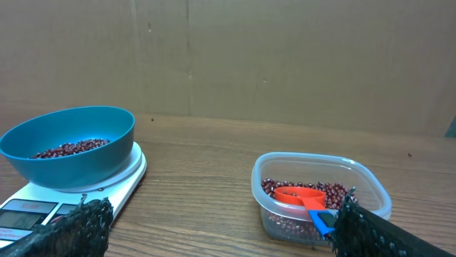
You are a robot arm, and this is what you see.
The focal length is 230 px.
Is the gripper to the left of the scale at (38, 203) in the image?
Options: Yes | No
No
Moving forward 10 inches along where it's aimed, does the hand stay short of the scale?
Options: Yes | No
No
Which side would I find the light blue bowl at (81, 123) on relative to my fingers, left or right?
Options: right | left
left
How far forward of the tool tip is the orange scoop at (311, 200), along the tool axis?
Options: 3.0 inches | 5.2 inches | 9.1 inches
5.2 inches
The orange scoop at (311, 200) - right of the hand or not?
Options: No | Yes
Yes
